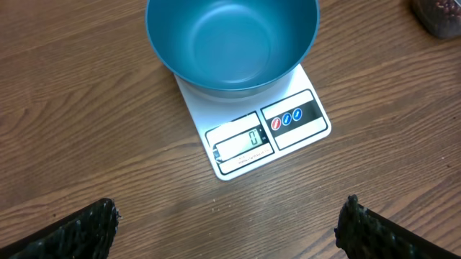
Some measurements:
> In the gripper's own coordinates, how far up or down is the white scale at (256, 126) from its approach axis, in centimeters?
Down 4.8 cm.
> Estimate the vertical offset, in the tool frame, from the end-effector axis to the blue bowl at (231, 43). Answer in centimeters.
Up 4.1 cm.
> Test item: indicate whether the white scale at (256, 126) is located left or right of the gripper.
Right.
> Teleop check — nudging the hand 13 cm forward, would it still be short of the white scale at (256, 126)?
Yes.
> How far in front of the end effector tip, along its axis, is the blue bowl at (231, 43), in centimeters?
23.1 cm.
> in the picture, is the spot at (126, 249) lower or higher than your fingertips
Lower.
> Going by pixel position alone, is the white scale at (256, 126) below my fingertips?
No.
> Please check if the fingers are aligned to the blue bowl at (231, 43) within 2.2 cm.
No.
